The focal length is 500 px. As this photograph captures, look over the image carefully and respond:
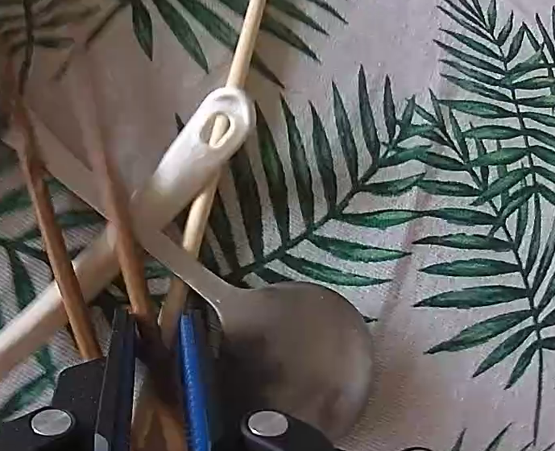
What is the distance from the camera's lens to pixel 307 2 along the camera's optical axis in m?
0.173

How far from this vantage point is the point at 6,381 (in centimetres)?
11.5

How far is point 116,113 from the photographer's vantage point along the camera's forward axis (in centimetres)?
14.3

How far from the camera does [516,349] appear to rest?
158mm

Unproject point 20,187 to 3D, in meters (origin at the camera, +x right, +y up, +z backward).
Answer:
(-0.073, 0.011, -0.129)

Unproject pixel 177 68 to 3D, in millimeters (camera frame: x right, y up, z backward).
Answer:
(-31, 50, -152)

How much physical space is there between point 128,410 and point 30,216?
7.1 centimetres

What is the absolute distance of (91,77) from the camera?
14.4 cm

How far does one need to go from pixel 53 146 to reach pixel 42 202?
19 mm

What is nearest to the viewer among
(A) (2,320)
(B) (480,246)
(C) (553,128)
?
(A) (2,320)

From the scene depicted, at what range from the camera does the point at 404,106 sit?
171 mm

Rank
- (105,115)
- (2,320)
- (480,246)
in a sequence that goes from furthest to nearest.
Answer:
1. (480,246)
2. (105,115)
3. (2,320)

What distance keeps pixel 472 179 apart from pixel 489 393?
0.241 feet

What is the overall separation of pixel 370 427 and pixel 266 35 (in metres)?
0.131

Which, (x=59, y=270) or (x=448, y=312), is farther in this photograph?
(x=448, y=312)

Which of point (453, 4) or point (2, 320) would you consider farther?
point (453, 4)

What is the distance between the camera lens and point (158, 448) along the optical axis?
0.400 ft

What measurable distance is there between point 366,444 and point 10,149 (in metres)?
0.139

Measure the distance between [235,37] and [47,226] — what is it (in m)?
0.089

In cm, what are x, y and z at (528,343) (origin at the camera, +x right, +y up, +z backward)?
(9.3, -4.2, -16.0)

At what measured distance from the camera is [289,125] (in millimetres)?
156

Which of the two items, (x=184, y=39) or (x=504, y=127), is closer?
(x=184, y=39)

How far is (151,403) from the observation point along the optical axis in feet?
0.404
